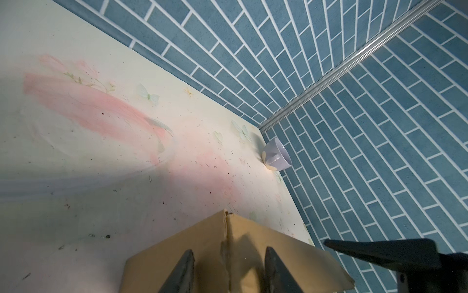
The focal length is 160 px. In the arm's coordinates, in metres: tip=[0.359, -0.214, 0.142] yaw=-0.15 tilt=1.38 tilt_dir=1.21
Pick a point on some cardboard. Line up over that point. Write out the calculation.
Cardboard: at (228, 241)
Going straight down, the gripper lands at: (226, 255)
Gap right in the picture ≈ -0.004 m
Gap up in the picture ≈ 0.004 m
Picture right, in the arm's axes = (cos(yaw), sin(yaw)) = (cos(-0.15), sin(-0.15)) = (0.989, -0.149)
Picture up, in the arm's axes = (-sin(yaw), cos(yaw)) = (0.149, 0.989)
Move = gap right * picture right + gap up * picture up = -0.004 * (0.989, -0.149) + 0.004 * (0.149, 0.989) = (-0.003, 0.005) m
New position = tip + move = (0.359, -0.214) + (-0.003, 0.005) = (0.356, -0.209) m
Length of the move = sqrt((-0.003)^2 + 0.005^2) = 0.006 m
Lined up before the move (within 0.02 m)? 0.006 < 0.02, so yes
